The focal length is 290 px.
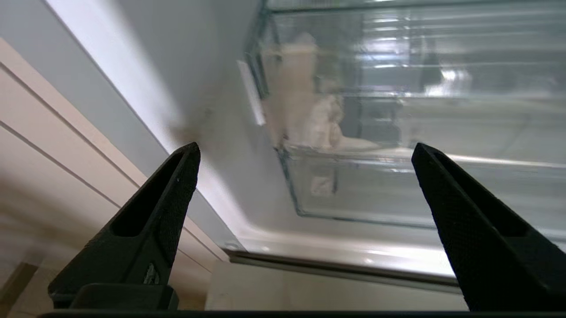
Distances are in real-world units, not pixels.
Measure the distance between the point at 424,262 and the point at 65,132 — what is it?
0.908 feet

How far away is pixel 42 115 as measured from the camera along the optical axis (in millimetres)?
173

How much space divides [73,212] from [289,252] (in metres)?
0.255

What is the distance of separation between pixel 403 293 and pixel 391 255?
3.1 cm

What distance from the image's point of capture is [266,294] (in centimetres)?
23.8

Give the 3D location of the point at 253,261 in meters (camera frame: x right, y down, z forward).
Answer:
(-0.023, 0.092, 0.254)

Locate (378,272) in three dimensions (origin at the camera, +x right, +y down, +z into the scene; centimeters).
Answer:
(8.2, 9.4, 23.3)

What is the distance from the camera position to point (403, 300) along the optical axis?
22.1 cm

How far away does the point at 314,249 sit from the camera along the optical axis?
0.235 metres

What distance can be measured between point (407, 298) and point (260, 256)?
0.403 feet

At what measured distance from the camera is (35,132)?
0.629 ft

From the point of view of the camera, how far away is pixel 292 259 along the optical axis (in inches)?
9.62

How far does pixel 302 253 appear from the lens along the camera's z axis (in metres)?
0.239

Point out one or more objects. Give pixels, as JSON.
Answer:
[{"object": "fridge drawer", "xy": [398, 186]}]

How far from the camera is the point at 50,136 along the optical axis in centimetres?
19.5
